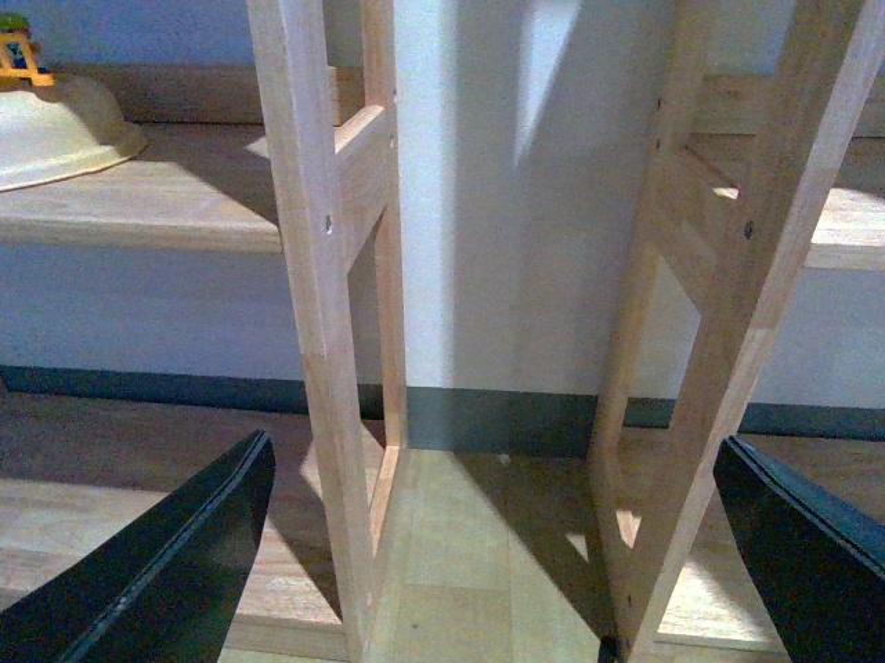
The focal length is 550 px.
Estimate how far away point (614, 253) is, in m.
0.606
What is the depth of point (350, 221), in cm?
38.0
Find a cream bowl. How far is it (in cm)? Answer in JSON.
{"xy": [57, 133], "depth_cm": 38.4}
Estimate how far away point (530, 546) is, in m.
0.676
